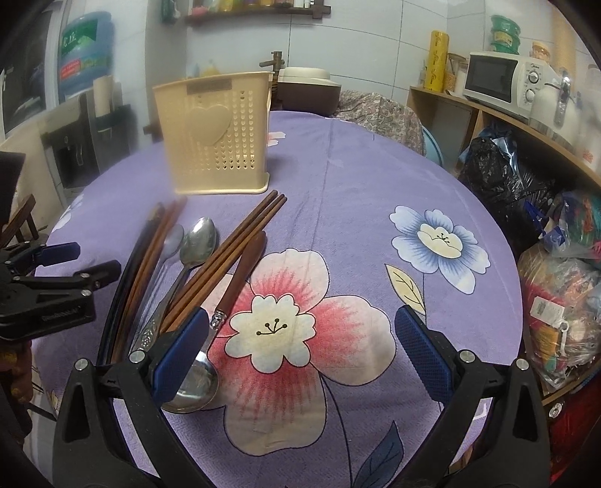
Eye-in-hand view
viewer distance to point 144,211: 25 cm
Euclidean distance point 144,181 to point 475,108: 98 cm
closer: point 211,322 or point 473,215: point 211,322
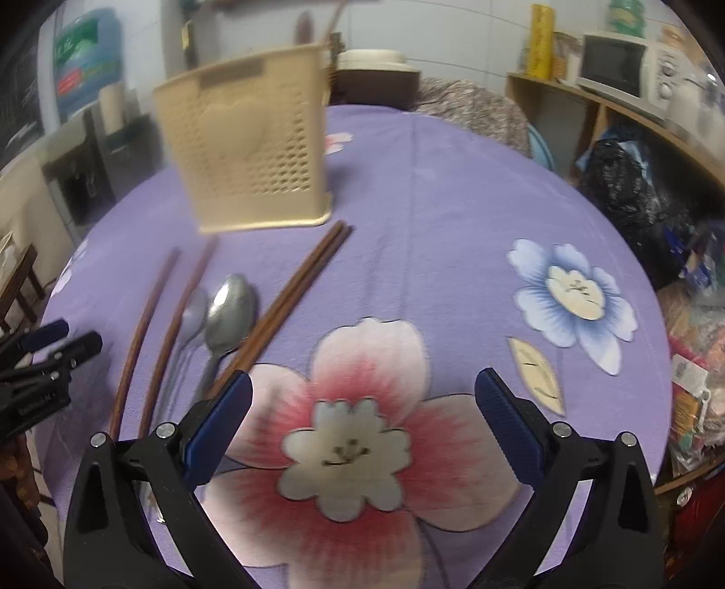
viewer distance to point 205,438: 7 cm
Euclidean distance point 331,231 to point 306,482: 18 cm
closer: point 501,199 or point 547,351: point 547,351
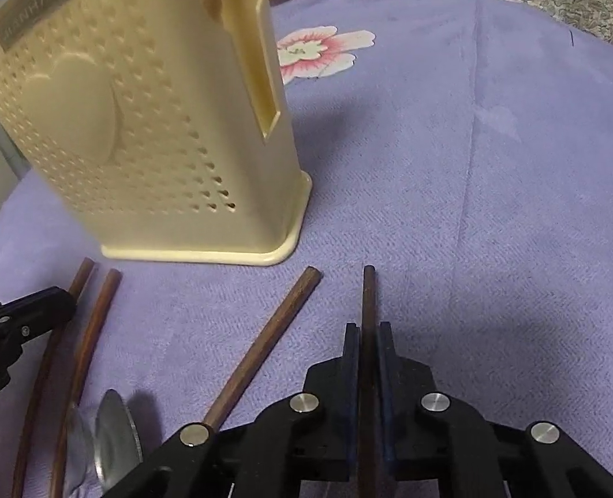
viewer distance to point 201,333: 15 cm
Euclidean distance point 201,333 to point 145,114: 9 cm
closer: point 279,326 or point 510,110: point 279,326
